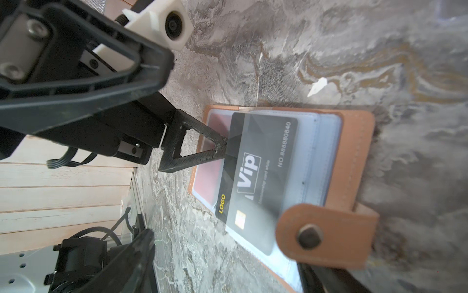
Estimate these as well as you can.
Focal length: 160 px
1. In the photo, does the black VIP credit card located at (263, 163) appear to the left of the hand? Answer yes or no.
no
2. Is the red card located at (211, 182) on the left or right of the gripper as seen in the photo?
Left for the red card located at (211, 182).
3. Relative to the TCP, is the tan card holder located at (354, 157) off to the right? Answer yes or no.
yes
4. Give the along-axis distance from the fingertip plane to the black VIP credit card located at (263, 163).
3.4 cm more.
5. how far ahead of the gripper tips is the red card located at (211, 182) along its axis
It's 6.9 cm.
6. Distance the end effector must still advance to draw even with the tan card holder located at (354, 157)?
Around 0.7 cm to go.
